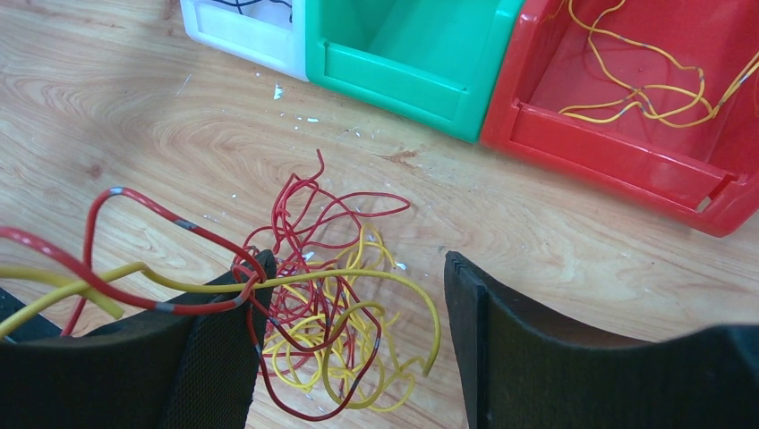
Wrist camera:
Which border of the image, left or right, is nearer to the white plastic bin seen at (257, 35)?
left

In a left-right mirrored copy of this photo, which side shows the red plastic bin seen at (684, 170), left or right?
left

Scanning this image left to right, as in English, would you reach the red plastic bin seen at (684, 170) before or after the centre?
after

Which side edge of the image is the white plastic bin seen at (257, 35) not close to, right or left?
right

